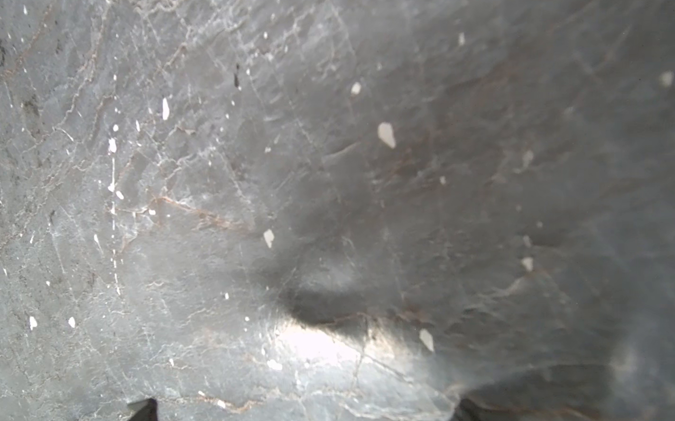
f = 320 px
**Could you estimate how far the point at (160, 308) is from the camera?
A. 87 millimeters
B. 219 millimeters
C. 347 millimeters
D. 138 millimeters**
D. 138 millimeters

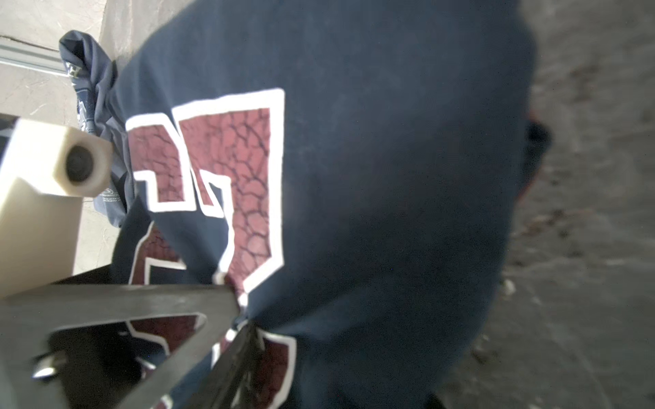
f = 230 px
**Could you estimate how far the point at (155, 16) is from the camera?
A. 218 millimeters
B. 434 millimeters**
A. 218 millimeters

